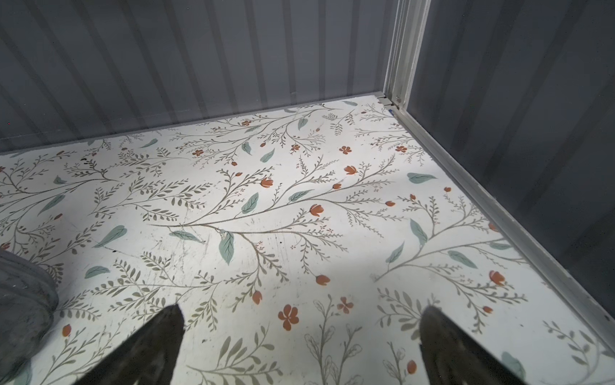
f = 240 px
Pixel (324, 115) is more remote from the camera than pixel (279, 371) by 227 mm.
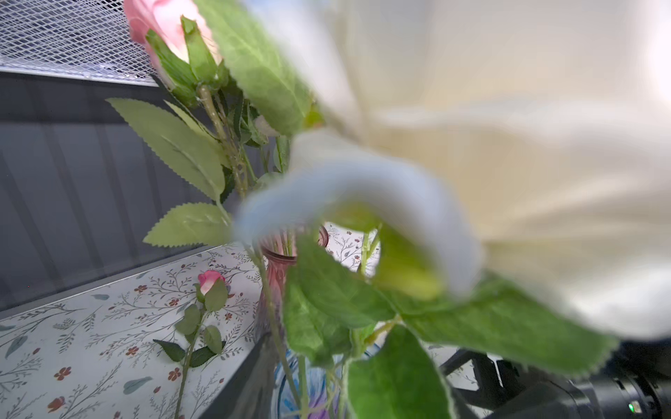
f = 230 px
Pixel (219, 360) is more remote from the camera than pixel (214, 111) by 219 mm.
